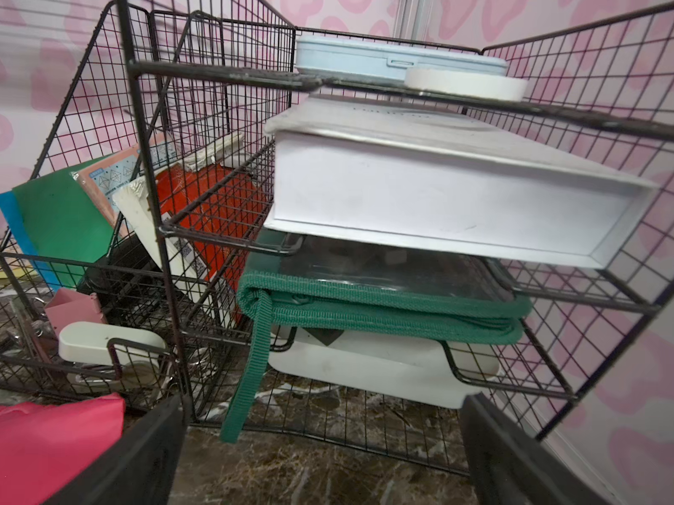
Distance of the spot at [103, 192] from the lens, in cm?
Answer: 28.4 centimetres
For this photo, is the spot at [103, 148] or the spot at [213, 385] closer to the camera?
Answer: The spot at [213, 385]
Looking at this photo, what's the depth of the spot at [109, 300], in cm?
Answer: 22.6 centimetres
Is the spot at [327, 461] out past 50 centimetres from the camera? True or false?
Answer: False
